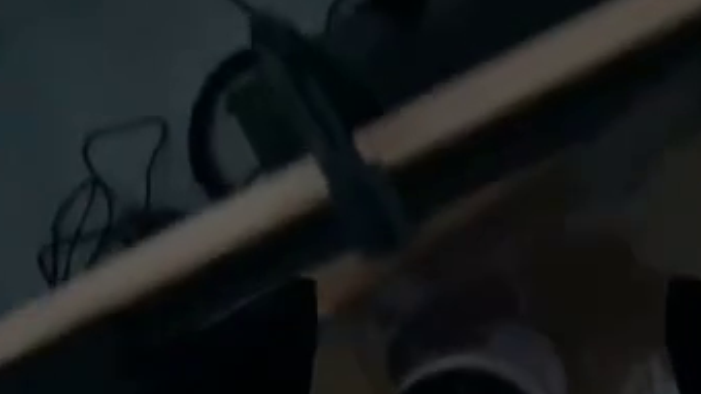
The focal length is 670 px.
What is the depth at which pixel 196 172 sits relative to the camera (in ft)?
4.005

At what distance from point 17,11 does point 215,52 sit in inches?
16.98

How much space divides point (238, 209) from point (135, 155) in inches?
40.95

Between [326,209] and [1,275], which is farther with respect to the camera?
[1,275]

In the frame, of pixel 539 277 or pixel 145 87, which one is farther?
pixel 145 87

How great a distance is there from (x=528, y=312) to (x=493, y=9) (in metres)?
0.401

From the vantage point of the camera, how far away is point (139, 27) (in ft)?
4.192

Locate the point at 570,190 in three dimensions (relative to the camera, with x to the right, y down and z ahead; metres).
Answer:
(0.083, -0.002, 0.243)

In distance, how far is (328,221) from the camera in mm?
256

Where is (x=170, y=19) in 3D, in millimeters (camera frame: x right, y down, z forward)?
(-321, -322, 1260)

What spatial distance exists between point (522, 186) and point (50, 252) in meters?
1.221

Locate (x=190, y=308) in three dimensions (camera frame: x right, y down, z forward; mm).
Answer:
(-62, 44, 274)

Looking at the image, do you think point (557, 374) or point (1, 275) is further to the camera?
point (1, 275)

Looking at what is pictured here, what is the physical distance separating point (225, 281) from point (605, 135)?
0.513 feet

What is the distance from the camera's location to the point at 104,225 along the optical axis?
127.0 centimetres

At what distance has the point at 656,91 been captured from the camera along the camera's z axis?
23.0cm

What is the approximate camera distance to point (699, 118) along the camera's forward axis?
0.230 metres

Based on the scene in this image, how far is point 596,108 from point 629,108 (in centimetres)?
1.2

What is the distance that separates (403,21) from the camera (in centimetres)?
62.1

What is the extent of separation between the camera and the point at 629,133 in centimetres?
23.4

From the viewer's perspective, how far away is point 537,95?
0.785 ft
